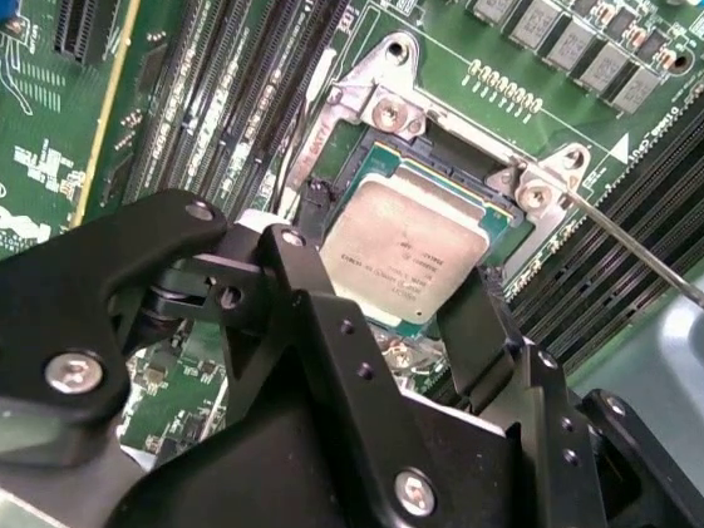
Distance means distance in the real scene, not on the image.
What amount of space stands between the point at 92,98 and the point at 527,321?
5.73 inches

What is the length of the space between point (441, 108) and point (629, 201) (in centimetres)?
6.0

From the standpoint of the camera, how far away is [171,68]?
123mm

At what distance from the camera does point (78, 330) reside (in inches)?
2.62

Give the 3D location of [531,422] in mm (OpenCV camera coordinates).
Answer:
(34, 30, 92)

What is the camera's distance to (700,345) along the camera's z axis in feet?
0.495

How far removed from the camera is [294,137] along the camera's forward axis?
0.436ft

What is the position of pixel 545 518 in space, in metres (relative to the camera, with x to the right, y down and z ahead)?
(0.028, 0.036, 0.070)

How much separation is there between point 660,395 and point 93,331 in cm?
16.1

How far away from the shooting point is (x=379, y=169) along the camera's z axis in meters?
0.134

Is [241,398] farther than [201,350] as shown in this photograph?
No

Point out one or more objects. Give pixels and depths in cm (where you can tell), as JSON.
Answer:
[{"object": "thin wire lever", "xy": [664, 271]}, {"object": "cpu", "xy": [414, 241], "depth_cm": 14.2}]

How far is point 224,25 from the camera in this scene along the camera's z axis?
11.8 cm

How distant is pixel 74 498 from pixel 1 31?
118mm

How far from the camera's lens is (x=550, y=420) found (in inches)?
3.64

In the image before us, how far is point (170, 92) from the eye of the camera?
0.414 feet

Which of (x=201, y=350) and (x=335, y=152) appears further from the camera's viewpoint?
(x=201, y=350)

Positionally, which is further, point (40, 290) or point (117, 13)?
point (117, 13)
